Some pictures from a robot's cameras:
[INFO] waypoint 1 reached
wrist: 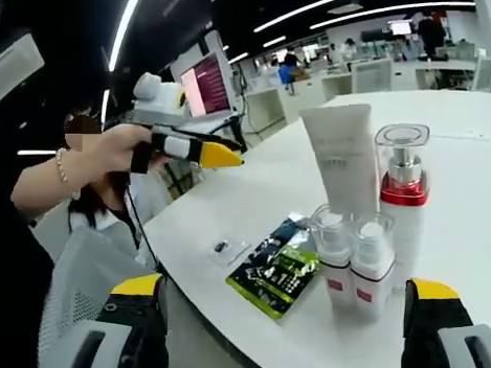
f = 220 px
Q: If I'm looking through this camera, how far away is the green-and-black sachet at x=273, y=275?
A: 264 mm
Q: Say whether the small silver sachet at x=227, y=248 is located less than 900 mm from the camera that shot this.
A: yes
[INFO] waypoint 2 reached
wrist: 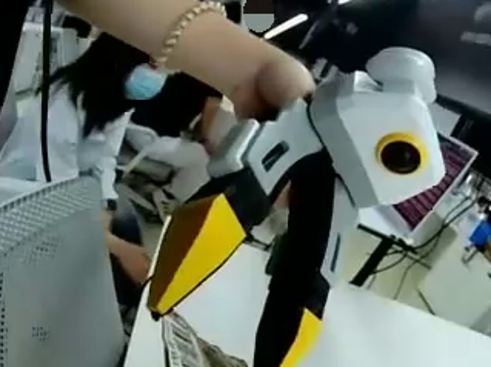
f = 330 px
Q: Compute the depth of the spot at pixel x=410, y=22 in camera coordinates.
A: 833 mm
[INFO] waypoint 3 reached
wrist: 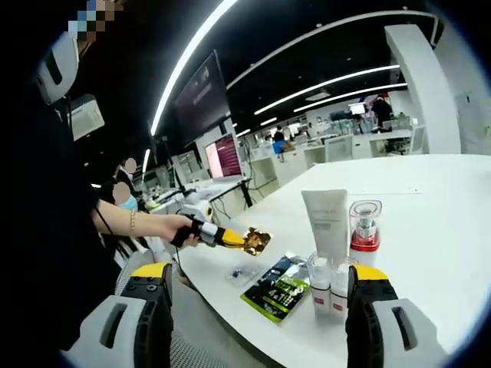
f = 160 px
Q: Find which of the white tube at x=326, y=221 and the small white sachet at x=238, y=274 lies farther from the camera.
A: the small white sachet
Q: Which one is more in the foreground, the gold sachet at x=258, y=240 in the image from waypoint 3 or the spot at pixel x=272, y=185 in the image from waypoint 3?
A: the gold sachet at x=258, y=240 in the image from waypoint 3
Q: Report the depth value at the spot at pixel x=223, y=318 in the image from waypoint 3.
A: 230 mm
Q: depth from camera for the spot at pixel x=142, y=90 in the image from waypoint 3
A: 1915 mm
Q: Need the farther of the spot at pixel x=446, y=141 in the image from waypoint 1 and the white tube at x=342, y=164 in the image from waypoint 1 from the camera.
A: the spot at pixel x=446, y=141 in the image from waypoint 1
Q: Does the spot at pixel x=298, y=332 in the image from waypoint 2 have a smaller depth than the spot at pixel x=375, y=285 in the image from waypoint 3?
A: no
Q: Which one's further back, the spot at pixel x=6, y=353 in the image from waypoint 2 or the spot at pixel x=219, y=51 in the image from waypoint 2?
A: the spot at pixel x=219, y=51 in the image from waypoint 2
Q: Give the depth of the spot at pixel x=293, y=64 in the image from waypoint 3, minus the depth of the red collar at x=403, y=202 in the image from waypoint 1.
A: 2617 mm
